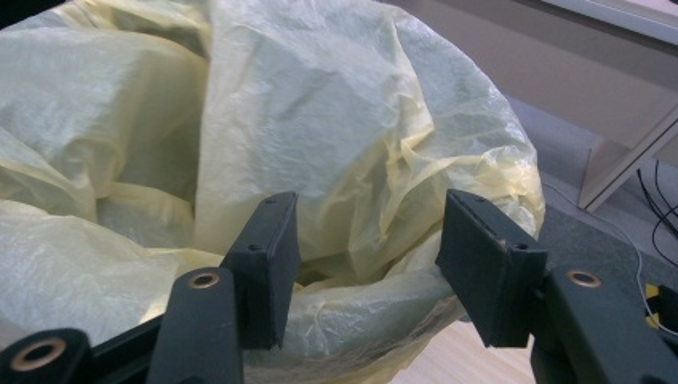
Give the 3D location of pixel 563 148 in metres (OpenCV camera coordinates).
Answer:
(1.183, -0.232, 1.815)

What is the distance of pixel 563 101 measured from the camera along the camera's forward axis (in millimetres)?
1334

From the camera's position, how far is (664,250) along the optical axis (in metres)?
1.39

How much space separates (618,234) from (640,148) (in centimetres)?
37.6

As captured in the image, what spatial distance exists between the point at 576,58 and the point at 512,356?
127.1cm

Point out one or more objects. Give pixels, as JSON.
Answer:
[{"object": "bag", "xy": [360, 295]}]

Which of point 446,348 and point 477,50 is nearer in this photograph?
point 446,348

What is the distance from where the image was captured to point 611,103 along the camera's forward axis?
4.105 ft

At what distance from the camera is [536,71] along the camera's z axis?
52.20 inches

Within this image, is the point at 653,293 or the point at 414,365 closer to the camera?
the point at 414,365

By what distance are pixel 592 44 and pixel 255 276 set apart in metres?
1.52

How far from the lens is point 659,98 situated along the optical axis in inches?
45.98

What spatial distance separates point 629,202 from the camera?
1568 millimetres

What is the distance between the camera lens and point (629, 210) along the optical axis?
152.8cm

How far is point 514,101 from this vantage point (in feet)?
6.75

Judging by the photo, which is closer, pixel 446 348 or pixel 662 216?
pixel 446 348

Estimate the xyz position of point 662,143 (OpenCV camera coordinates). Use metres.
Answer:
(1.135, -0.172, 1.209)

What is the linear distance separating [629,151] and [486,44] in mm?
678
